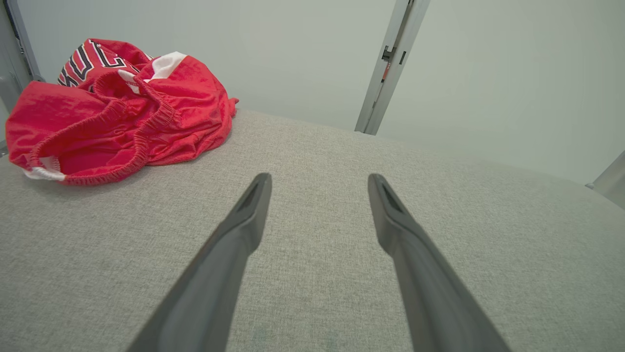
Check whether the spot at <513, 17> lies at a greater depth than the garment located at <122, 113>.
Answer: Yes.
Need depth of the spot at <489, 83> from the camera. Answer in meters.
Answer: 0.683 meters.
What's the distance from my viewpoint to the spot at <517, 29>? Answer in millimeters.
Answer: 603 millimeters.
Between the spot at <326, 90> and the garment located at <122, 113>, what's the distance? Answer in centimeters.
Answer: 54.3 centimeters.
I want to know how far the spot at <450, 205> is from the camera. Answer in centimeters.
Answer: 30.6 centimeters.
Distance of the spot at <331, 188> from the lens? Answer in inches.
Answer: 11.2 inches.
